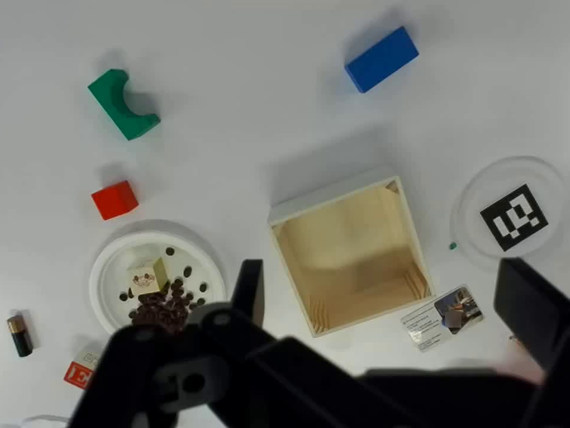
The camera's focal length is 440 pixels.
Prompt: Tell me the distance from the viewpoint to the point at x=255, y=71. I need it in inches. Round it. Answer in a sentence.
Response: Relative to the camera, the point at x=255, y=71 sits at a depth of 17 inches.

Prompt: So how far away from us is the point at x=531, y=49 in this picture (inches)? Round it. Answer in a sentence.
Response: The camera sees the point at x=531, y=49 at a depth of 16 inches.

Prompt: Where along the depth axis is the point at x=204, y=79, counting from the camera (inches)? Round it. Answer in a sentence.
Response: The point at x=204, y=79 appears at a camera distance of 17 inches.

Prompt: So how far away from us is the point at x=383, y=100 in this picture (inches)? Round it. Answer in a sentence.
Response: The point at x=383, y=100 lies at roughly 17 inches from the camera.

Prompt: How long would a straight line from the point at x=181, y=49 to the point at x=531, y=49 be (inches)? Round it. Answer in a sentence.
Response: The segment joining the point at x=181, y=49 and the point at x=531, y=49 has a length of 13 inches.

